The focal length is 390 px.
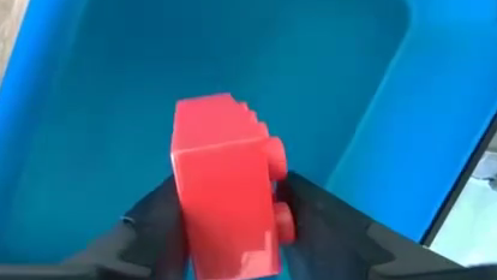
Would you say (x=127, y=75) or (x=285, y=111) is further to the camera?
(x=285, y=111)

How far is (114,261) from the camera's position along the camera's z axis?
0.058 meters

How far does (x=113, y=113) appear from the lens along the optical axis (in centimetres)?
19.5

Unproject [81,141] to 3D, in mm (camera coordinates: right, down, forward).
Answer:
(-87, 1, 195)

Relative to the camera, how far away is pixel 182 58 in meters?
0.197

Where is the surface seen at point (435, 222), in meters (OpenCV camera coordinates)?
(0.125, 0.056, 0.280)

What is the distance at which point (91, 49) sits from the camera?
0.183 metres

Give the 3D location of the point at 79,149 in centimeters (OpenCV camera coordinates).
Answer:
(-8.8, 0.5, 19.6)

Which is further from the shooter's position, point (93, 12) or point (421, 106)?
point (421, 106)

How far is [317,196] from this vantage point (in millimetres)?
90

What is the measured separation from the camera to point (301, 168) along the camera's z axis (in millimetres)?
238

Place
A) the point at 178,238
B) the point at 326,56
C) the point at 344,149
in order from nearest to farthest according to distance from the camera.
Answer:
the point at 178,238
the point at 326,56
the point at 344,149

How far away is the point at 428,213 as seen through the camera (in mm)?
186

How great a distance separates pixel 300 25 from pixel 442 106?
8.0cm

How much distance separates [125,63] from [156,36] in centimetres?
2.1

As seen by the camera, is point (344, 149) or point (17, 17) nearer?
point (17, 17)

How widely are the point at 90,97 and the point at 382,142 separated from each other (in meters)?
0.159

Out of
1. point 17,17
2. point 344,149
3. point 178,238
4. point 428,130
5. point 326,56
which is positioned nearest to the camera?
point 178,238

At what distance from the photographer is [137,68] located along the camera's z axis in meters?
0.192

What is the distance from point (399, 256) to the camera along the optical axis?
6.6 centimetres

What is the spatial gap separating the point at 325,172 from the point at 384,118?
0.152ft

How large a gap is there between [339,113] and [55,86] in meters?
0.156

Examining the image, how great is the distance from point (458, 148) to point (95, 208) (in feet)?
0.597
